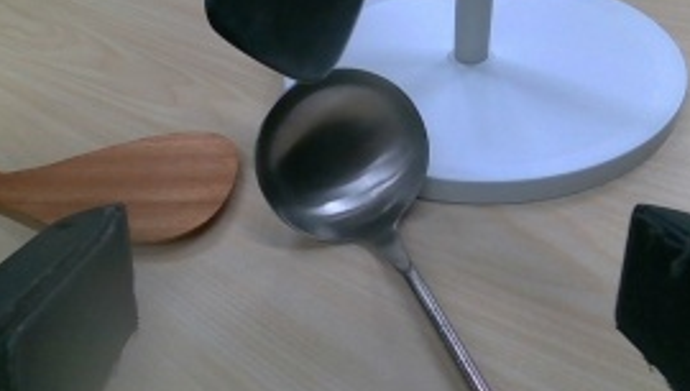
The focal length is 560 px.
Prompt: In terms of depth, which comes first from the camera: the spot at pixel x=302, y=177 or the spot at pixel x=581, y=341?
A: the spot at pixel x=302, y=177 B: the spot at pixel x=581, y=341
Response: B: the spot at pixel x=581, y=341

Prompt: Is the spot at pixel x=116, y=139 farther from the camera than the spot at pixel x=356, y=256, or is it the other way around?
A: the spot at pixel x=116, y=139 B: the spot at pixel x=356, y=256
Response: A: the spot at pixel x=116, y=139

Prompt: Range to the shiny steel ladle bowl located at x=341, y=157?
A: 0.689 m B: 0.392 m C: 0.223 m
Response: C: 0.223 m

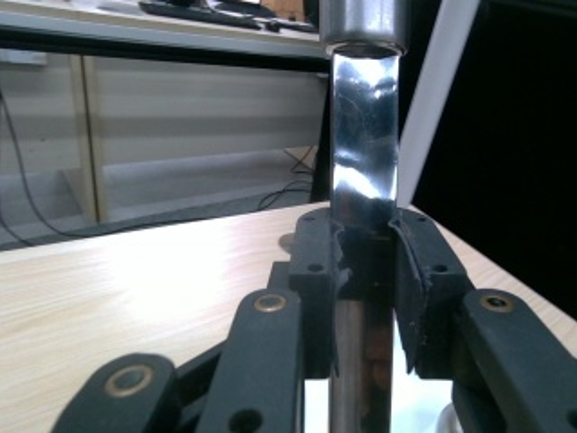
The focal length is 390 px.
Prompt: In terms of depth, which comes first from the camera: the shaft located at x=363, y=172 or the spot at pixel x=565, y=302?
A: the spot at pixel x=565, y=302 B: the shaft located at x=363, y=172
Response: B: the shaft located at x=363, y=172

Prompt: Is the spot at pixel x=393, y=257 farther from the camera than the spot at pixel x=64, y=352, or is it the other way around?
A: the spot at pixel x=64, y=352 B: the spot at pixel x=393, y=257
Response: A: the spot at pixel x=64, y=352

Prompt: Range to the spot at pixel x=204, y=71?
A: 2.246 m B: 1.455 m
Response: B: 1.455 m

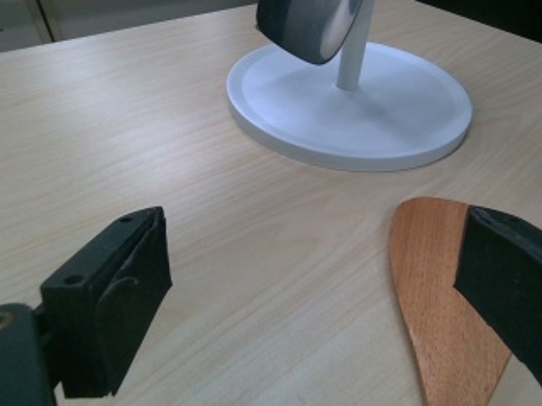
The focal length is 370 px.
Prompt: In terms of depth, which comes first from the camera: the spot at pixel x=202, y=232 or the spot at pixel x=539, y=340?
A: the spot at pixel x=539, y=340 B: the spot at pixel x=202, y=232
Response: A: the spot at pixel x=539, y=340

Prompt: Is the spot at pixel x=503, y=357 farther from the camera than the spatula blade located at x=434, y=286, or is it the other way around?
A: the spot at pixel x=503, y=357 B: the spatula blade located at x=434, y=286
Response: B: the spatula blade located at x=434, y=286

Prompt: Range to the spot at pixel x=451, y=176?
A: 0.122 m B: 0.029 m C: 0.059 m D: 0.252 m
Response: D: 0.252 m

